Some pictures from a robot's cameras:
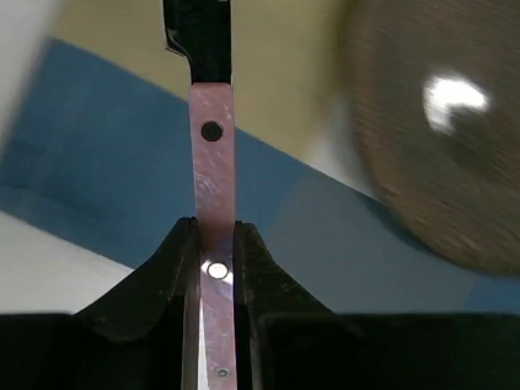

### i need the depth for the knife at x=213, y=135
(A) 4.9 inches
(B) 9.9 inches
A

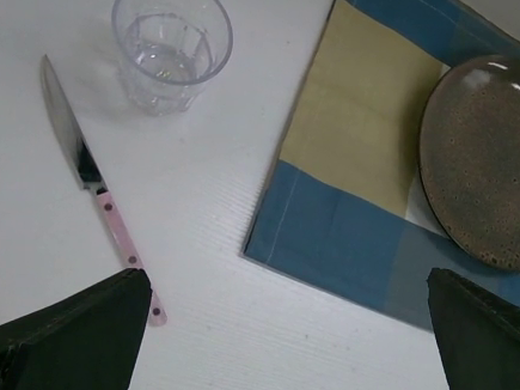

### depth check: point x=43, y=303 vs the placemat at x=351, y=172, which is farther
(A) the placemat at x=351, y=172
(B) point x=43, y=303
A

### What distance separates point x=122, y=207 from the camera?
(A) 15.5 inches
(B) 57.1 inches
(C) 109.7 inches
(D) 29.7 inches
A

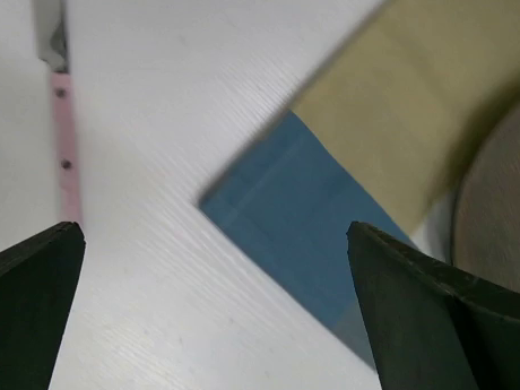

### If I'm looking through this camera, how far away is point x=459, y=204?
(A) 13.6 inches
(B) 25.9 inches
A

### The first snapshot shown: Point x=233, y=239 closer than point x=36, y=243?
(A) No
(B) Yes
B

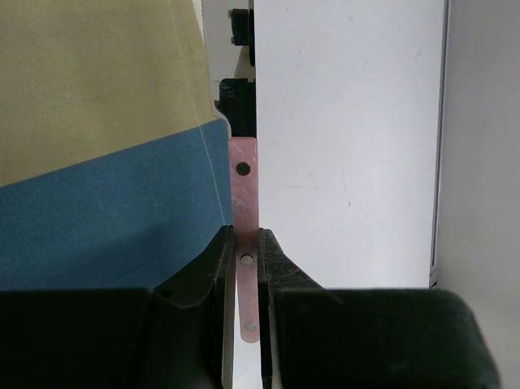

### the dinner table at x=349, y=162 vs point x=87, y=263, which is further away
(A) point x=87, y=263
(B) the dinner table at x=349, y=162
B

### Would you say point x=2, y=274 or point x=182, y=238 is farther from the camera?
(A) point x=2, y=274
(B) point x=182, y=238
B

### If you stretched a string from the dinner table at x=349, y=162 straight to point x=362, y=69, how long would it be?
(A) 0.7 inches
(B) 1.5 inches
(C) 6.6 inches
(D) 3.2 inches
D

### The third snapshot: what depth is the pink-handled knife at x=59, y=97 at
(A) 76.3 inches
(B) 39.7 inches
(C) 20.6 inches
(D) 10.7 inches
D

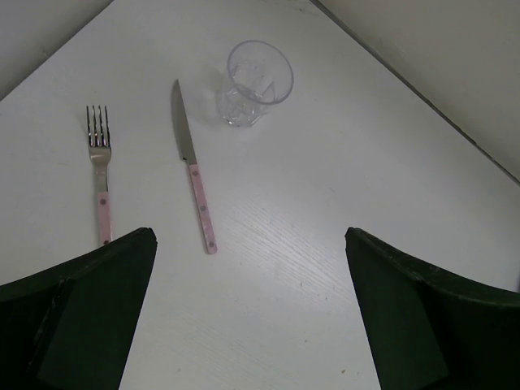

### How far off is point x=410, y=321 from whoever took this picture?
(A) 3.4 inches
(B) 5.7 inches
A

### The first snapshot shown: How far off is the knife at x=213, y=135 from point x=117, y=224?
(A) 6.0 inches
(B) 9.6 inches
A

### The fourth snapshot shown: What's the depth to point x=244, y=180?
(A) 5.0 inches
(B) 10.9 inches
A

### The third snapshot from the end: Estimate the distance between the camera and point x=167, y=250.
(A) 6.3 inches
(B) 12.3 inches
B

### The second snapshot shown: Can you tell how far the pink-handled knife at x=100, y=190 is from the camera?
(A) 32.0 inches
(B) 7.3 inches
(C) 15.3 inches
C

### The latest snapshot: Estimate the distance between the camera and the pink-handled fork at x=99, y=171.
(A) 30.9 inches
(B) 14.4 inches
B

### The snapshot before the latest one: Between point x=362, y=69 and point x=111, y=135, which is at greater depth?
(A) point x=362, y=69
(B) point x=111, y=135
A

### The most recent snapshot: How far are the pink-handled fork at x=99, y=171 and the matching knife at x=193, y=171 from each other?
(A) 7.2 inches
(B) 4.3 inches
B

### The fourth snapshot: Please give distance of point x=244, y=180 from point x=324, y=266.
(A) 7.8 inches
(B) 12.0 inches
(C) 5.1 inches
A

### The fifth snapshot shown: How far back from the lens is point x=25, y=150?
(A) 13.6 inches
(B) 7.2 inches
A

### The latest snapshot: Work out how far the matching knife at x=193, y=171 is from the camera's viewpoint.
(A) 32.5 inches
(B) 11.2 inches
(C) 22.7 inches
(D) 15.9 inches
D

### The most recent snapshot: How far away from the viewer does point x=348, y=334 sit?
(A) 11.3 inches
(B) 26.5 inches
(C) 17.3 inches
C

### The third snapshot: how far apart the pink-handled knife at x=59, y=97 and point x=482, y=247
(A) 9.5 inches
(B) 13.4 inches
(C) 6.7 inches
B

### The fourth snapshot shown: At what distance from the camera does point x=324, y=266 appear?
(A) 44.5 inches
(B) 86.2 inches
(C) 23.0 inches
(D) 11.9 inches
D

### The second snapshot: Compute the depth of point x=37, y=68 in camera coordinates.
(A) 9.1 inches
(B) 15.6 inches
B

